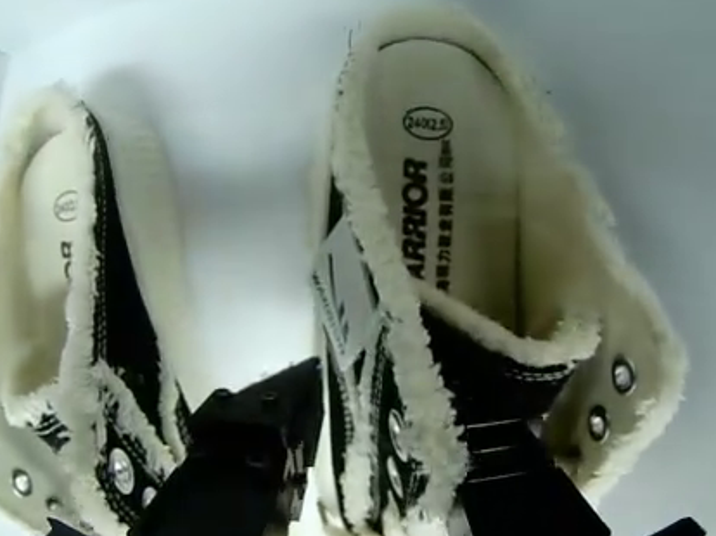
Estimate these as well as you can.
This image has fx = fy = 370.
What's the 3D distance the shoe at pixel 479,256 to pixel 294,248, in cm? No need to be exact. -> Around 7 cm, point to point.
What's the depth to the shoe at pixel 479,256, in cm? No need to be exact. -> The shoe at pixel 479,256 sits about 12 cm away.
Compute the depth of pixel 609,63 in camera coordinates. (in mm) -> Somewhere near 162 mm.
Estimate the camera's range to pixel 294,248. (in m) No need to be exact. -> I'd say 0.15 m.
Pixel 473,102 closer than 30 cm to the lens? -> Yes
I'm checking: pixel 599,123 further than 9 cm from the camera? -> Yes
